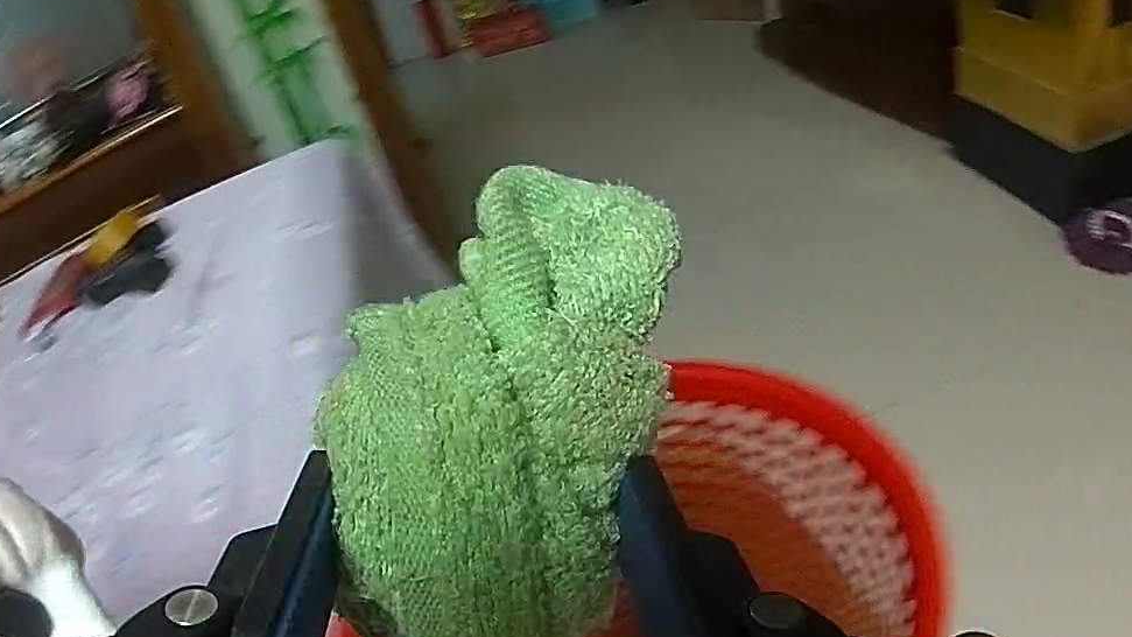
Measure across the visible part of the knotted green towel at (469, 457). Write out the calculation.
Physical size ~ 5.1 cm
Edge pixels: (316, 419), (618, 495)
Size in the image = sqrt((618 - 316)**2 + (495 - 419)**2) = 311 px
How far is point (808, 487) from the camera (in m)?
0.26
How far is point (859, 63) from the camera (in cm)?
220.6
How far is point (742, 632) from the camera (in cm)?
7.6
